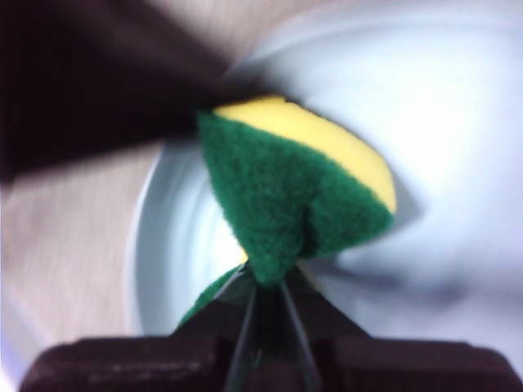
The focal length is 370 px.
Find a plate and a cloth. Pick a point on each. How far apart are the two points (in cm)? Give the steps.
Plate: at (458, 156), depth ≈ 17.2 cm
Cloth: at (295, 188), depth ≈ 13.7 cm
Gap in the image plane ≈ 8.0 cm
Depth gap = 17.2 - 13.7 = 3.5 cm
Total distance = sqrt(gap in the image plane^2 + depth gap^2) = sqrt(8.0^2 + 3.5^2) = 8.7 cm
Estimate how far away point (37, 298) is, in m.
0.308
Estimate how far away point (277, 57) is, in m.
0.173
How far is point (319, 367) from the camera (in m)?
0.066
